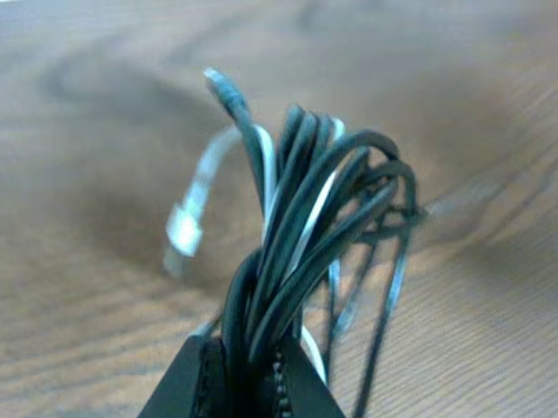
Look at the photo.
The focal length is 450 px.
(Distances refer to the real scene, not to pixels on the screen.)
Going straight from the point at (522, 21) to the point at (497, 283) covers 0.338 metres.
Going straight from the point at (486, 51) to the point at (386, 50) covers 0.125 metres.
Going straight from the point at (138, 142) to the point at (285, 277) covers 0.273 metres.
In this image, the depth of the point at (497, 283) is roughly 0.384 metres.
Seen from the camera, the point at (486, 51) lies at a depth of 0.502 metres.
